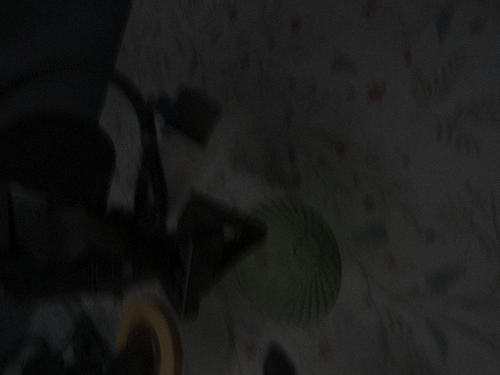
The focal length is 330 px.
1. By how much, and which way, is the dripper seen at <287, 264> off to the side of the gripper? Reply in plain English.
I'd say 80 millimetres right.
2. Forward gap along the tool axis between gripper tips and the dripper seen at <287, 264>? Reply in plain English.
About 170 millimetres, forward only.
